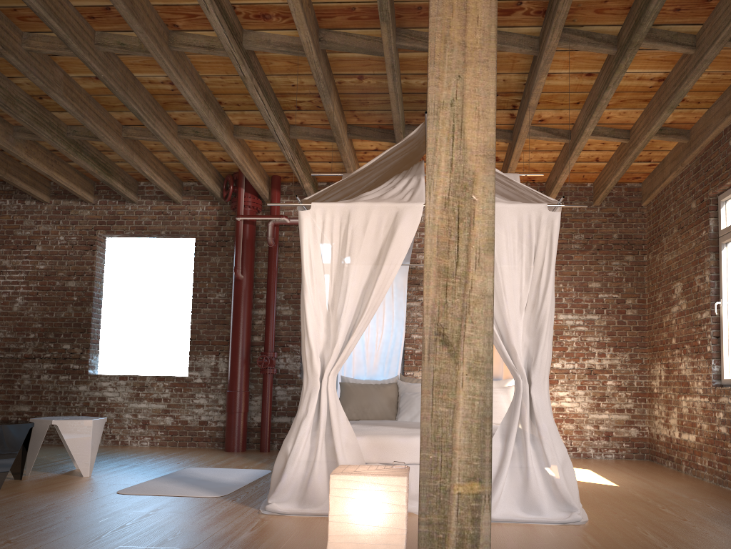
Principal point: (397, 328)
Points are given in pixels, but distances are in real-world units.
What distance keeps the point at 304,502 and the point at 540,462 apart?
1.57 metres

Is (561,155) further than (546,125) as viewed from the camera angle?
Yes

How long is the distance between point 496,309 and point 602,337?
3825 millimetres

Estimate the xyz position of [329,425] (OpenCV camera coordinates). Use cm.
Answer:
(-46, 66, 431)

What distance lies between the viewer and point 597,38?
4.77m

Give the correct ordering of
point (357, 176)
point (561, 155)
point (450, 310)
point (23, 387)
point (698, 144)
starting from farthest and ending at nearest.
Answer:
point (23, 387)
point (561, 155)
point (698, 144)
point (357, 176)
point (450, 310)

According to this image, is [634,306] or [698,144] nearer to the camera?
[698,144]

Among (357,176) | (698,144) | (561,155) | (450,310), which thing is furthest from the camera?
(561,155)

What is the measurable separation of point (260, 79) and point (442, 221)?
347 cm

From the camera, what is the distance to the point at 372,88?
18.6 ft

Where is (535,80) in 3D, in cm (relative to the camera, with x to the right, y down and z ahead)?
(109, -196, 497)

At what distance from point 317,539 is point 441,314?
5.35ft

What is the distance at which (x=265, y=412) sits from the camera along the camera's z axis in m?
7.55

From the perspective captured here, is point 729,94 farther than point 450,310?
Yes

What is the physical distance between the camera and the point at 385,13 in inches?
165

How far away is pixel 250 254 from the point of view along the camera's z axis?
7.71 metres

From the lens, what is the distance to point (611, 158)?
23.0 feet

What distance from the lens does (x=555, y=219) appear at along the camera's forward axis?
13.9ft

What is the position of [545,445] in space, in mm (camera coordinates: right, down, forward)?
(966, 757, 4090)

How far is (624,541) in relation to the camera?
3552 mm

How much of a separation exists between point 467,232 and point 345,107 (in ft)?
12.9

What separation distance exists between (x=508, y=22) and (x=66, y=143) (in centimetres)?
466

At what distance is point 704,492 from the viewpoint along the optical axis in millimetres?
5259
